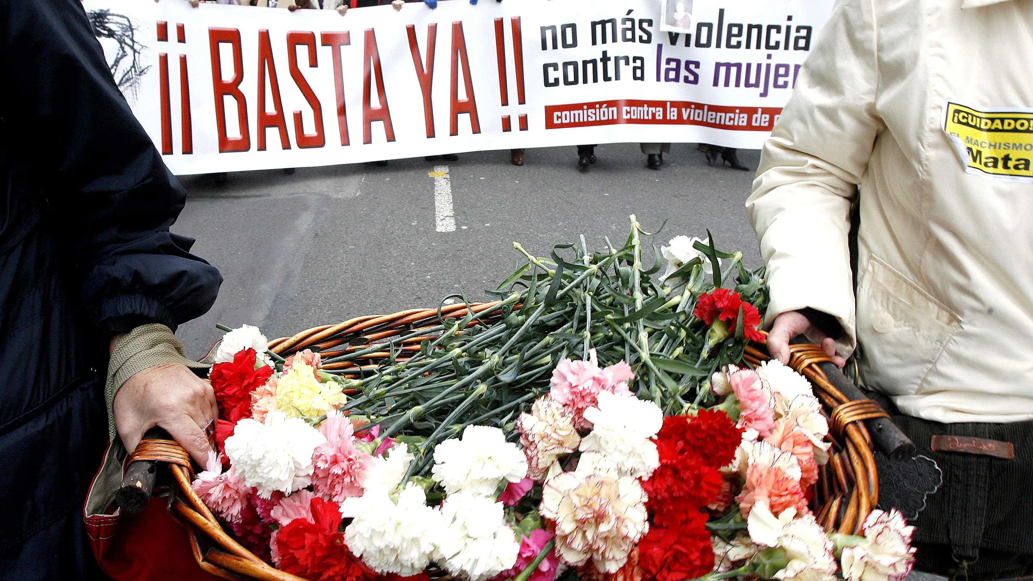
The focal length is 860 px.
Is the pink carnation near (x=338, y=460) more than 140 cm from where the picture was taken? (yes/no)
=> No
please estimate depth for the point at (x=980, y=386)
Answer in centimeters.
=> 73.2 cm
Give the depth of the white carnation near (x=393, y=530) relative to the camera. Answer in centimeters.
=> 60.6 cm
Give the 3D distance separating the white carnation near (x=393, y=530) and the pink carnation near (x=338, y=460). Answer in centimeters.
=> 9.4 cm
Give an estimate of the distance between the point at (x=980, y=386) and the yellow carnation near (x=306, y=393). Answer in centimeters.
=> 58.0 cm
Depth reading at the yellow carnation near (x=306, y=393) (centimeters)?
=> 75.9 cm
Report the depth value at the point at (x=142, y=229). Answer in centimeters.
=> 74.8 cm
